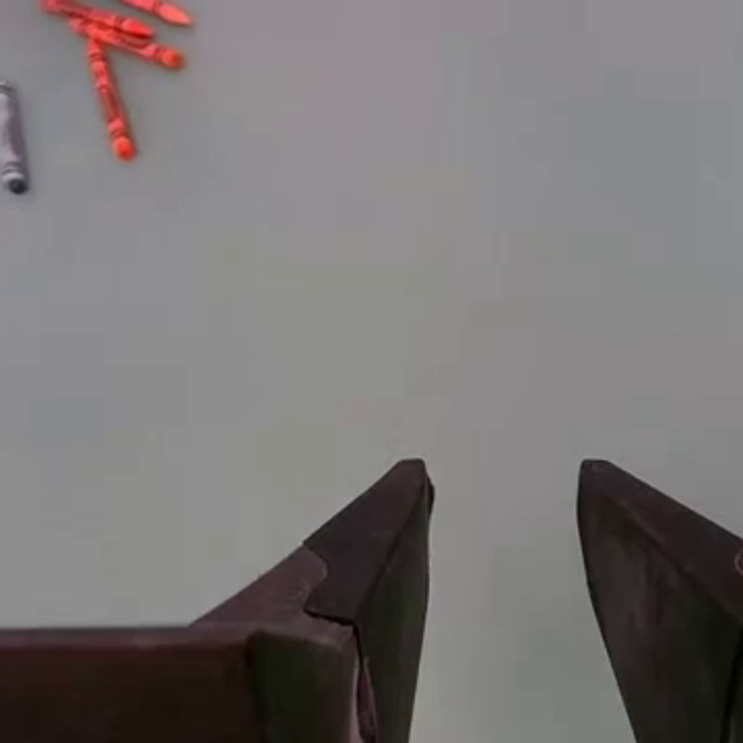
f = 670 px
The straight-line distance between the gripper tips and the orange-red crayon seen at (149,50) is 14.1 inches.
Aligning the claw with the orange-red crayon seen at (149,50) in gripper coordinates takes 6.6 inches left and 3.9 inches up.
